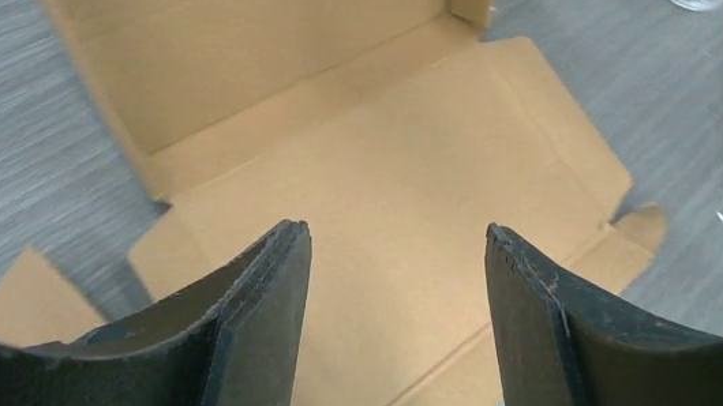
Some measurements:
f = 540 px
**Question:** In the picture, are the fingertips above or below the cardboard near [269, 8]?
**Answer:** below

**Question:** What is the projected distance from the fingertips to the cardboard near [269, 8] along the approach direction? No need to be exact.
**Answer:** 0.14 m

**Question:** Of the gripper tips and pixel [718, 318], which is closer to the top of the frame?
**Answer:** the gripper tips

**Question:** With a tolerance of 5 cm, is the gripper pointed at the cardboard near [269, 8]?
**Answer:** no

